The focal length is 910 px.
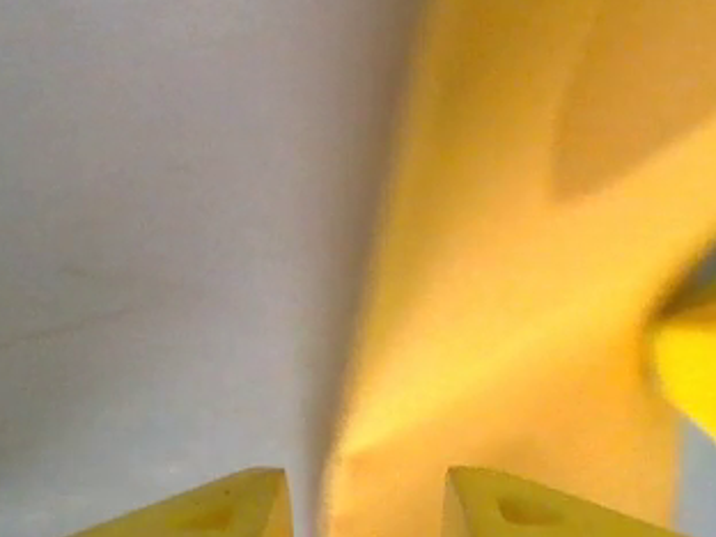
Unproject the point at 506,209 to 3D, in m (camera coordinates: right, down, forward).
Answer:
(0.023, -0.009, 0.142)

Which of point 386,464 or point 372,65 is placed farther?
point 386,464

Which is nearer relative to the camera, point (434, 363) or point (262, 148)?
point (262, 148)

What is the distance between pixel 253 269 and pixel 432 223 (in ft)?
0.101

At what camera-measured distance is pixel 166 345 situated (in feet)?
0.358

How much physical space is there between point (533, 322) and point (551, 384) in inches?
0.61

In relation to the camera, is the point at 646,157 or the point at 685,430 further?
the point at 685,430

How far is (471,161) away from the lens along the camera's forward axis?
134 millimetres

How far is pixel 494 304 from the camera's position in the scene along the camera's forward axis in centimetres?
14.6

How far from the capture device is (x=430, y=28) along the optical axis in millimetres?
122

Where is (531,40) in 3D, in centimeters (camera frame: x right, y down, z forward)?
(2.6, -3.5, 13.5)

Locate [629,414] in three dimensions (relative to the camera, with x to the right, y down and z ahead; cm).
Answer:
(5.4, 2.9, 18.3)

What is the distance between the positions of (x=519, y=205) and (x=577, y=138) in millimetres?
16

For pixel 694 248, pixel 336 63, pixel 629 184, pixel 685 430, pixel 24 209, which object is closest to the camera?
pixel 24 209

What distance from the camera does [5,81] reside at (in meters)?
0.088

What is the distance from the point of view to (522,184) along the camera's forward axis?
14.3cm

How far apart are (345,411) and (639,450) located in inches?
3.34

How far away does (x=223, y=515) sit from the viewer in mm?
82

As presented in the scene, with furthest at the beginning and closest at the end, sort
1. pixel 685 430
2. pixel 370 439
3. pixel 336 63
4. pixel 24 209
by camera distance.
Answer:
pixel 685 430 > pixel 370 439 > pixel 336 63 > pixel 24 209

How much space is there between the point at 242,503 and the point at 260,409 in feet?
0.126

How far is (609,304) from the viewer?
16.7cm

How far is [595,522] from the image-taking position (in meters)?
0.079

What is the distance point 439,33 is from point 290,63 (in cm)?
2.5
